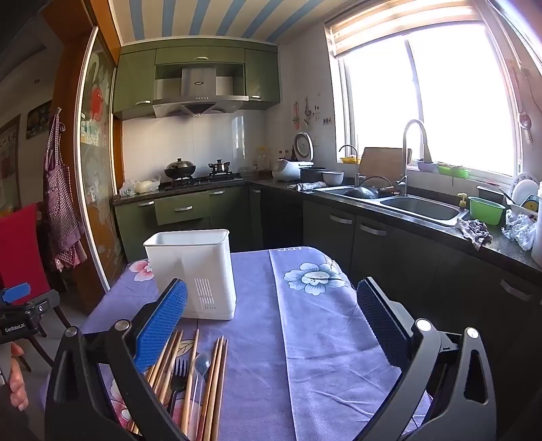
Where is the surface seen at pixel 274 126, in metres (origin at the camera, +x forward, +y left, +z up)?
(2.293, -0.060, 1.155)

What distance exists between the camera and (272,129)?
2330mm

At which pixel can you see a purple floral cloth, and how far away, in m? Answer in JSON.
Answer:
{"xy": [325, 322], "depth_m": 0.332}

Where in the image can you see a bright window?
(434, 95)

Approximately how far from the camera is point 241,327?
1.094 ft

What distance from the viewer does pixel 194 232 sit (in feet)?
1.16

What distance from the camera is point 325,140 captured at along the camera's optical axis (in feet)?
5.50

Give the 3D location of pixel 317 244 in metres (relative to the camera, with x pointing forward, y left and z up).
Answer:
(1.113, -0.265, -0.108)

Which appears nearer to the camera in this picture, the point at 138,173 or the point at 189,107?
the point at 189,107

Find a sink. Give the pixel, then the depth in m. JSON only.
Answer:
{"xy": [420, 207], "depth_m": 0.891}

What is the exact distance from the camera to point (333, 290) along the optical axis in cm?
41.7

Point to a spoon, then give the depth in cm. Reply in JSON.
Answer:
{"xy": [202, 365], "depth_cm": 24.8}

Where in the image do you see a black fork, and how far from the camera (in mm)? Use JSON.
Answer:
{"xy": [178, 377], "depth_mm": 220}

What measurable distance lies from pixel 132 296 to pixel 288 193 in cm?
105.5

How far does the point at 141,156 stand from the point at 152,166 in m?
0.18

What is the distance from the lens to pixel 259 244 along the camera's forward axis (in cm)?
194.2

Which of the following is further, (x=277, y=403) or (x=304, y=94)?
(x=304, y=94)

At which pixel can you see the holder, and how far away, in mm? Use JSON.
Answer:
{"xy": [193, 271], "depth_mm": 312}

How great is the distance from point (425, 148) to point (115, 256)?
2190 mm

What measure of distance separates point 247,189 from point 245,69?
4.353ft

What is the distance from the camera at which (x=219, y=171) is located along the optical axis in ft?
6.76

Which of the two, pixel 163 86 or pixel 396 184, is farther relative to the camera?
pixel 163 86

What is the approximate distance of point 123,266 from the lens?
5.041 ft
